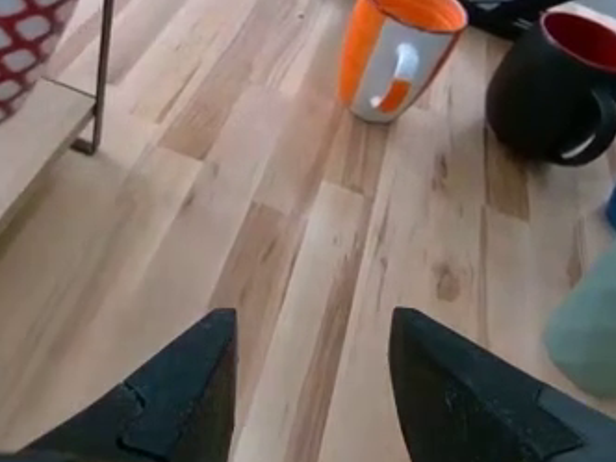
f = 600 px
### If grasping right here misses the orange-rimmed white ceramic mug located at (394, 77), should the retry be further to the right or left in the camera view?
right

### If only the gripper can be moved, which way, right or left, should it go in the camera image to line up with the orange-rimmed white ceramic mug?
right

